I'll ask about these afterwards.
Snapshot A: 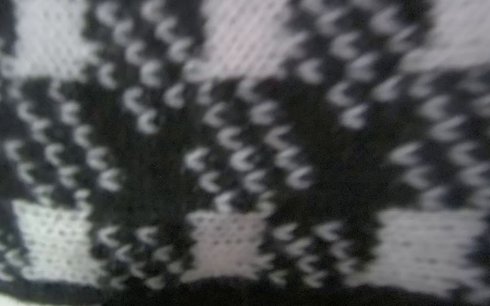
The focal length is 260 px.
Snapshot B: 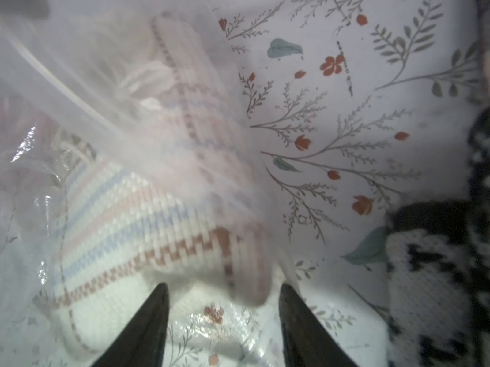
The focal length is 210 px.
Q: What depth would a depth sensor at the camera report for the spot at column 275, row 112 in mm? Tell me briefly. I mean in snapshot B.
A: The spot at column 275, row 112 sits about 174 millimeters away.
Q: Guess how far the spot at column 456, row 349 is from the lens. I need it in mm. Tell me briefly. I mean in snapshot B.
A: It's 89 millimeters away.
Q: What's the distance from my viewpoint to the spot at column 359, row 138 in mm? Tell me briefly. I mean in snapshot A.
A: The spot at column 359, row 138 sits about 61 millimeters away.
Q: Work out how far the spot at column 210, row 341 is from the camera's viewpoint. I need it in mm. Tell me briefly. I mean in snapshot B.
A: Depth: 158 millimeters.
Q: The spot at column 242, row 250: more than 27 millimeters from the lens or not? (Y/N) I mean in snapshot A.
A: Y.
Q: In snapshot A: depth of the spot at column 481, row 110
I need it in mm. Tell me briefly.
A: The camera is 61 millimeters from the spot at column 481, row 110.
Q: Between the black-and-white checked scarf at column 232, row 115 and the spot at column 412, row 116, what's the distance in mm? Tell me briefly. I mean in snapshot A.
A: That's roughly 37 millimeters.
